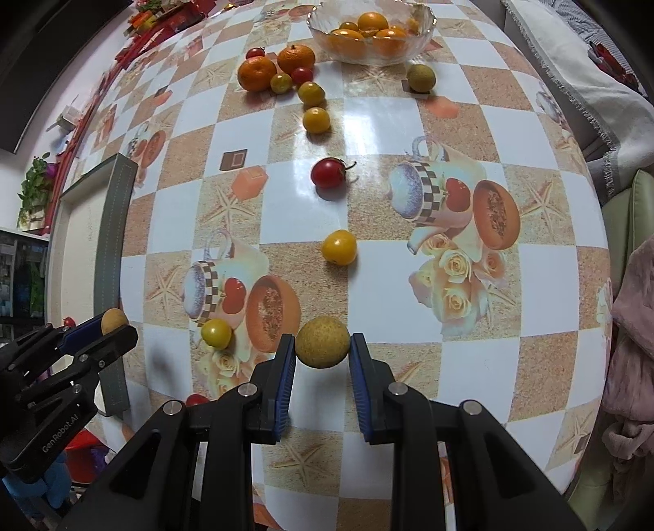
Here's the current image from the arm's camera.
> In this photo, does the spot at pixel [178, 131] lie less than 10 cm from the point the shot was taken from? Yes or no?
no
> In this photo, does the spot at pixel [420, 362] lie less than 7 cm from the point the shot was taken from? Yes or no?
no
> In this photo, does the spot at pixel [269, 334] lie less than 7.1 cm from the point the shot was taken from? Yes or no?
no
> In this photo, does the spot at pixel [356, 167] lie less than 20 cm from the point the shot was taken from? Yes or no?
yes
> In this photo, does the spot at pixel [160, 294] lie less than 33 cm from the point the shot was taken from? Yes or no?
yes
